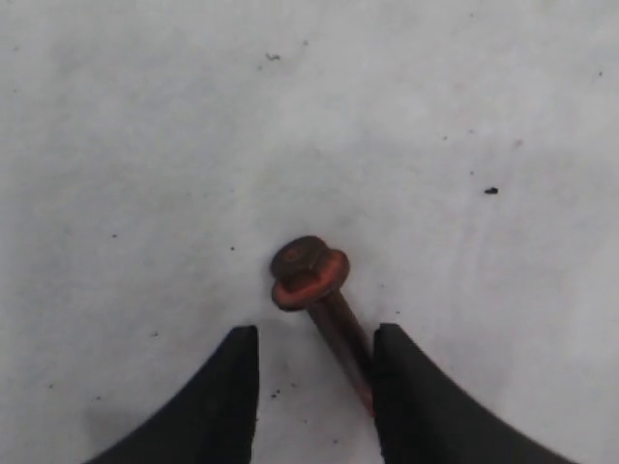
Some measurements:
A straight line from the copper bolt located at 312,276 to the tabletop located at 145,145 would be five centimetres long.
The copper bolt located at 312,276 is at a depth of eleven centimetres.
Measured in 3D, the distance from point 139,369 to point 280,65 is nine centimetres.
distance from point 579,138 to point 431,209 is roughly four centimetres
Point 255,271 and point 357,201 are three centimetres apart.
